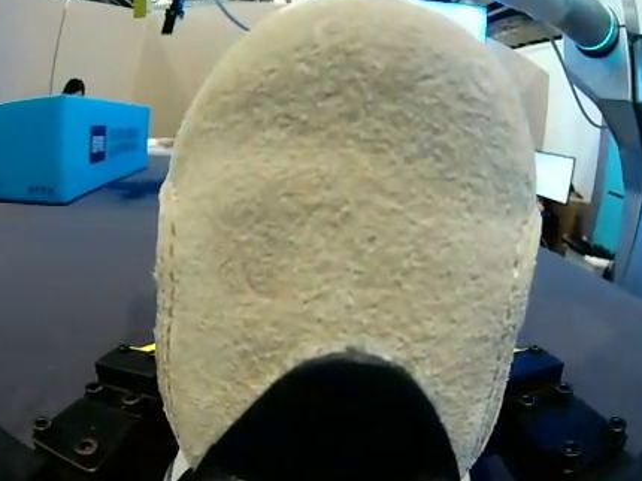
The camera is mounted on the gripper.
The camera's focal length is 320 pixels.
Report the depth value at pixel (326, 268). In m, please. approx. 0.043 metres
What's the z-distance of pixel (550, 377) from the camera? In m, please. approx. 0.064 metres
By what amount is pixel (93, 306) deeper than pixel (181, 239)? In m, please. approx. 0.101 metres
I want to know how far pixel (223, 369) is from the camera. In m, please. approx. 0.045 metres
What distance is pixel (126, 129) from the camera at? In m, please. approx. 0.482 metres
How much distance separates the camera from pixel (197, 23)? In m, please. approx. 2.040 metres
How long would a straight line from pixel (126, 129) to pixel (326, 268) be? In m, please. approx. 0.607 metres
